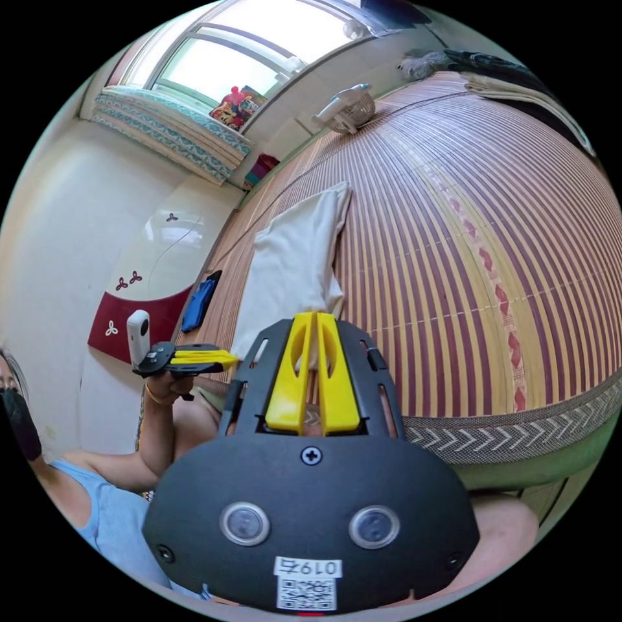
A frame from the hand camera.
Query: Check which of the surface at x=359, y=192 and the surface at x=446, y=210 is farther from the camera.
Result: Checking the surface at x=359, y=192 against the surface at x=446, y=210, the farther from the camera turns out to be the surface at x=359, y=192.
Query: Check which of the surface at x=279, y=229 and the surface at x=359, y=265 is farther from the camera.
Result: Checking the surface at x=279, y=229 against the surface at x=359, y=265, the farther from the camera turns out to be the surface at x=279, y=229.
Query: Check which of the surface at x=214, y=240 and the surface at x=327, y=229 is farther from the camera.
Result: Checking the surface at x=214, y=240 against the surface at x=327, y=229, the farther from the camera turns out to be the surface at x=214, y=240.
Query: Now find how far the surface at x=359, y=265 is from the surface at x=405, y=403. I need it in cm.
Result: The surface at x=405, y=403 and the surface at x=359, y=265 are 16.3 cm apart.
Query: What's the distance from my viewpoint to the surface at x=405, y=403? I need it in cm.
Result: In this image, the depth of the surface at x=405, y=403 is roughly 12.6 cm.
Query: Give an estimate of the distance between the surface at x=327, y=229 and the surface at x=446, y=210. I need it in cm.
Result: Measured point to point, the surface at x=327, y=229 and the surface at x=446, y=210 are 15.8 cm apart.
